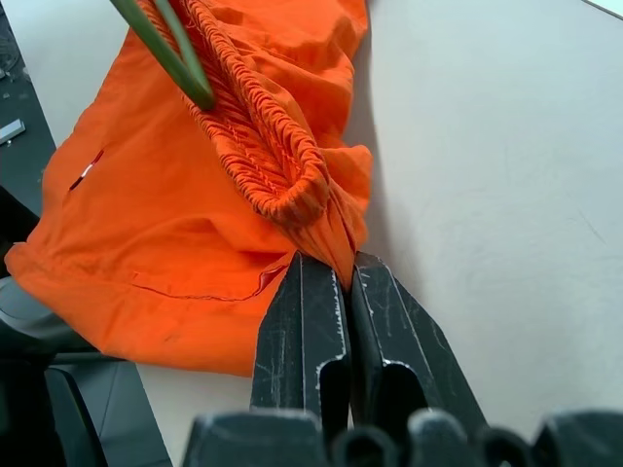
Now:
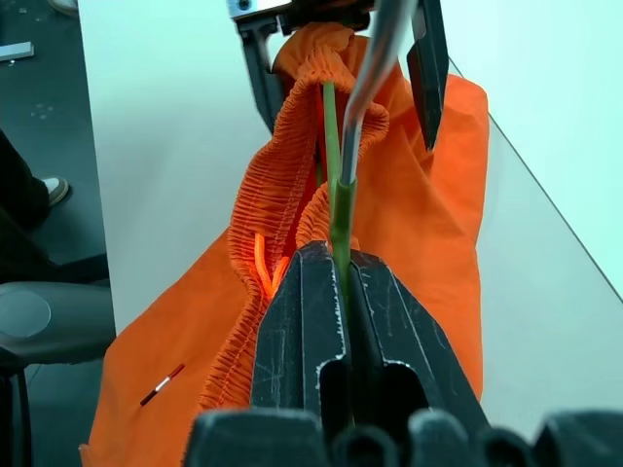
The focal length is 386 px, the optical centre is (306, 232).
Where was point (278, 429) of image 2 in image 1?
on the gripper
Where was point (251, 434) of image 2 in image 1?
on the gripper
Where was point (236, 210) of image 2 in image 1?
moved
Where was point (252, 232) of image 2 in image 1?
moved
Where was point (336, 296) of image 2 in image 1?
on the gripper
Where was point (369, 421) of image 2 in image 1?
on the gripper
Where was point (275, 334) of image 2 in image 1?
on the gripper
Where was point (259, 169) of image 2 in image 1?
moved
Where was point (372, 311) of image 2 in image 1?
on the gripper
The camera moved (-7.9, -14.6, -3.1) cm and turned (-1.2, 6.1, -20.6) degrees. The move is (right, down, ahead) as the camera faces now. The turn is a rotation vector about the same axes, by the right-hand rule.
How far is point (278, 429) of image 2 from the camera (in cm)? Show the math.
In image 1: it moves with the camera, so can't triangulate
Depth by eye ≈ 4.8 cm
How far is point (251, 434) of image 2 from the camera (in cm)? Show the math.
In image 1: it moves with the camera, so can't triangulate
Depth by eye ≈ 4.7 cm
